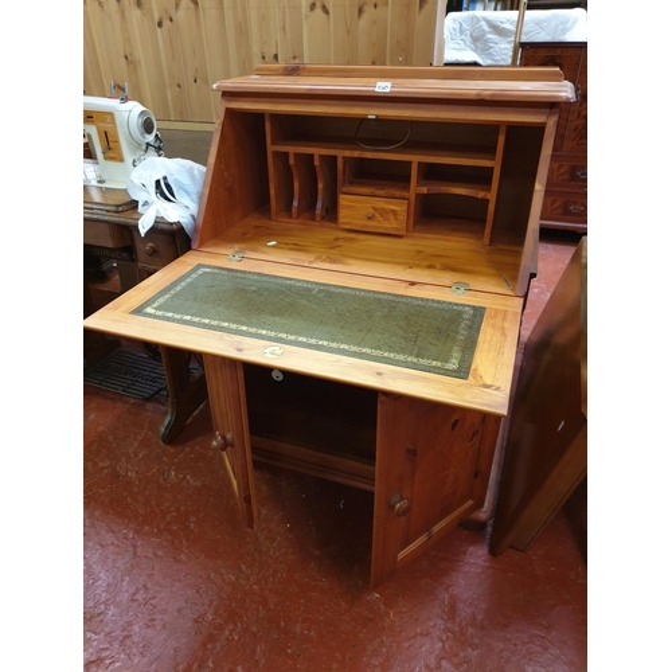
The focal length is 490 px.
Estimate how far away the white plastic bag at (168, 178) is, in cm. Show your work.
Opposite edges: (190, 160), (190, 238)
Real span ≈ 23.6 cm
Apparent span = 238 - 160 = 78 px
Depth = focal length × real span / apparent span = 490 × 23.6 / 78 = 148.3 cm
